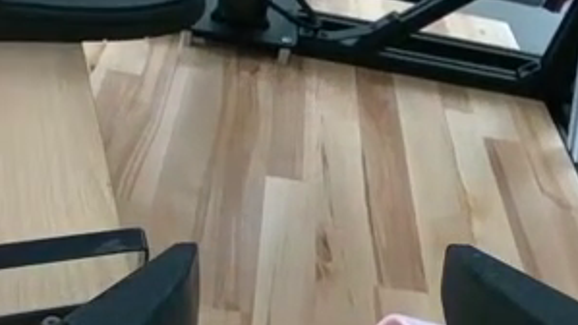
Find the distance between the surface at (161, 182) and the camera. 515 millimeters.
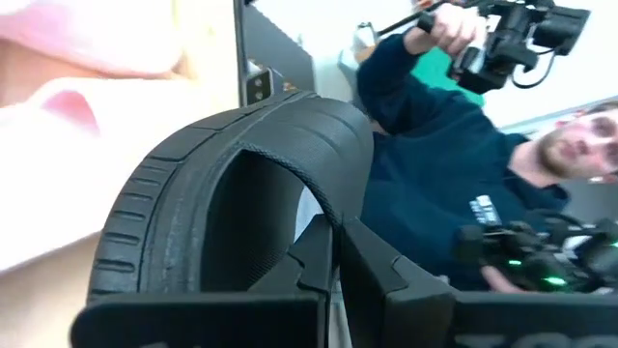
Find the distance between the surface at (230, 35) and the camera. 417 millimeters.
